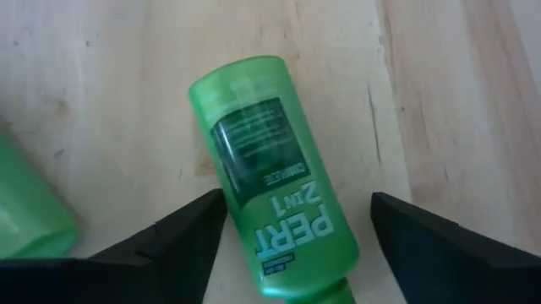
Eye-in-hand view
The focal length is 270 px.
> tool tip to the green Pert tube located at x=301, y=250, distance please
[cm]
Approximately 3.0 centimeters.
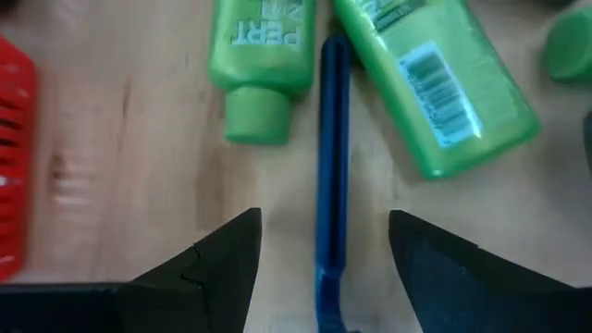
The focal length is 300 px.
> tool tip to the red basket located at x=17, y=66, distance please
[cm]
Approximately 13.4 centimeters.
